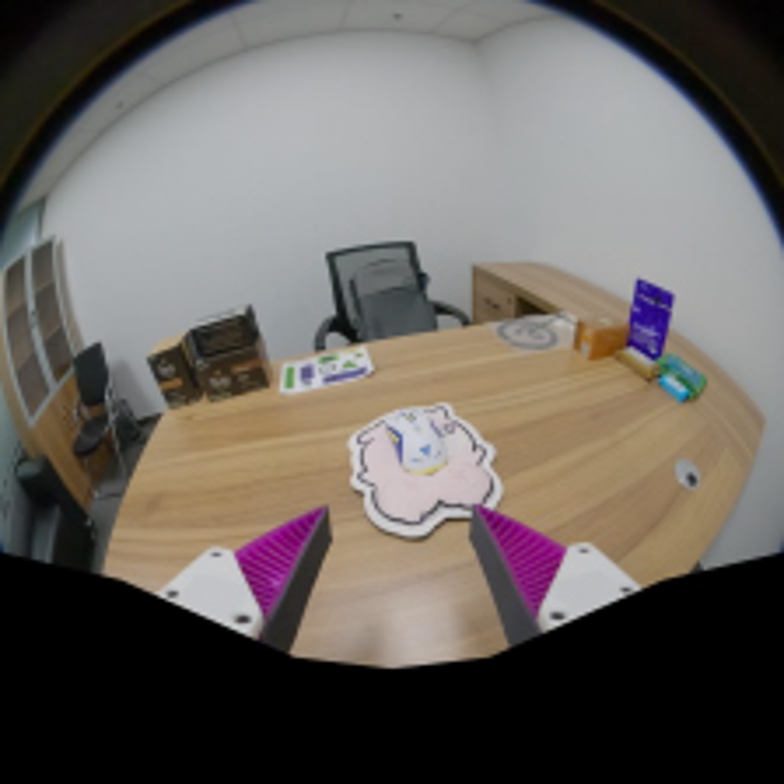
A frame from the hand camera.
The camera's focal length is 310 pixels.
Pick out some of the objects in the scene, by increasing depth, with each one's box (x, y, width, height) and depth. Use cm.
pink mouse pad: [346, 402, 158, 137]; 33.7 cm
white computer mouse: [385, 410, 63, 62]; 39.3 cm
black brown box: [147, 336, 56, 74]; 53.2 cm
black brown box: [189, 304, 70, 53]; 53.7 cm
black brown box: [186, 332, 87, 70]; 57.6 cm
coiled grey cable: [497, 312, 81, 38]; 72.4 cm
wooden cabinet: [472, 266, 74, 60]; 130.1 cm
black office chair: [315, 242, 154, 108]; 130.2 cm

